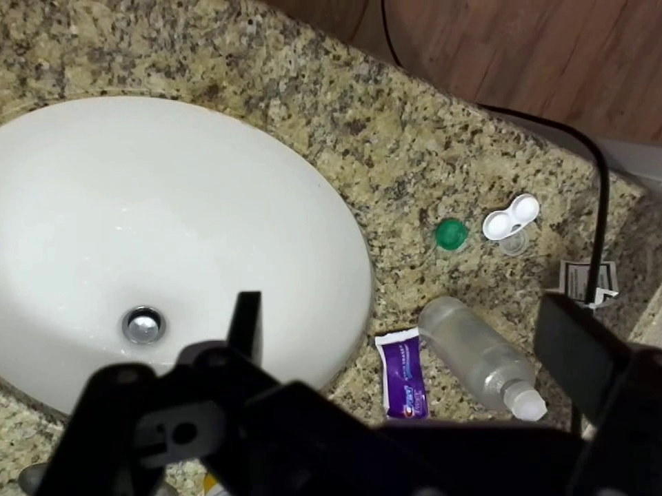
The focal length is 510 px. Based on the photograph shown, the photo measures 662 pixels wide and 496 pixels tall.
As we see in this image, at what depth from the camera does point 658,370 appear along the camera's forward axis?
11.6cm

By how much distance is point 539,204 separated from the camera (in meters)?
0.538

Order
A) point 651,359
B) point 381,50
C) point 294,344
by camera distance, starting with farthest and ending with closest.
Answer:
point 381,50 → point 294,344 → point 651,359

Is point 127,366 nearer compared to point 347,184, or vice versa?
point 127,366

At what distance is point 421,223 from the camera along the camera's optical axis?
511 millimetres

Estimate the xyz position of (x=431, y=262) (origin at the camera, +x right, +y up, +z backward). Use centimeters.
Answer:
(10.4, -1.5, -53.1)

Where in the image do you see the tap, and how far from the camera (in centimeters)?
(30, 476), 48.7 centimeters

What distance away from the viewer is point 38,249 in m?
0.459

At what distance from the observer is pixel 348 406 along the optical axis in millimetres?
568

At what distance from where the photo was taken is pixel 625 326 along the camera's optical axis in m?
0.560

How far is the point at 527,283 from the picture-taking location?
22.41 inches

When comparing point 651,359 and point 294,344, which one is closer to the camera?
point 651,359

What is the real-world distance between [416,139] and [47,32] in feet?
1.056

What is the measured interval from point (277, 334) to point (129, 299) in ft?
0.536

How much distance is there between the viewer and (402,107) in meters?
0.467

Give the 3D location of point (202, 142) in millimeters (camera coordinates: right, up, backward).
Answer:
(-118, 97, -459)

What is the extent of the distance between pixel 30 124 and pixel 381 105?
0.995 feet

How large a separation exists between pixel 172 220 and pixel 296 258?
13.2 centimetres
